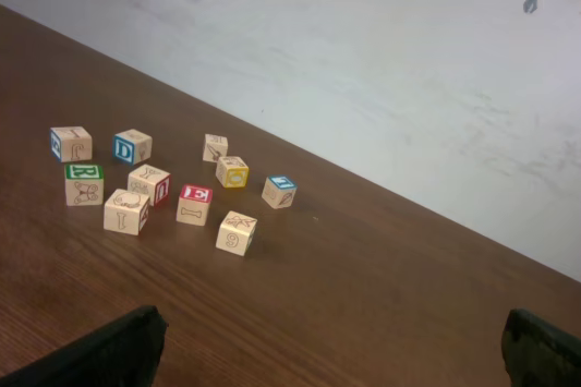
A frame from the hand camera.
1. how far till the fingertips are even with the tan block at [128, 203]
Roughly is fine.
approximately 9 in
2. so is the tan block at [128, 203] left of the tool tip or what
yes
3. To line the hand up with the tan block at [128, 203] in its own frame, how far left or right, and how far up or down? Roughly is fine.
left: 8 in, down: 3 in
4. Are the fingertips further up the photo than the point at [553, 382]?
yes
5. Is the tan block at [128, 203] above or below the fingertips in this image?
above
